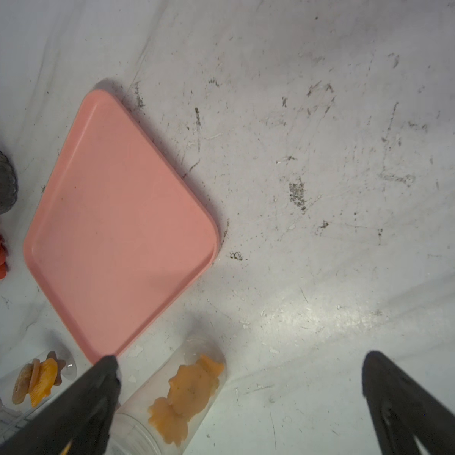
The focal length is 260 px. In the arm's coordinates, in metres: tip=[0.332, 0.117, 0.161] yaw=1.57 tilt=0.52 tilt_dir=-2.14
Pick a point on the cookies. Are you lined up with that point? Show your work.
Cookies: at (190, 394)
Where the gripper would land: (313, 254)
Error right in the image ≈ -0.098 m
Error up in the image ≈ -0.131 m
Image right, in the arm's axes = (cos(yaw), sin(yaw)) = (cos(1.57), sin(1.57)) = (0.001, 1.000)
Image up, in the arm's axes = (-sin(yaw), cos(yaw)) = (-1.000, 0.001)
Move = error right × image right + error up × image up = -0.098 × (0.001, 1.000) + (-0.131) × (-1.000, 0.001) = (0.131, -0.098) m
New position = tip + move = (0.332, 0.117) + (0.131, -0.098) = (0.463, 0.019) m
Distance to move = √(0.131² + (-0.098)²) = 0.164 m
Lined up (within 0.02 m)? 0.164 ≥ 0.02, so no
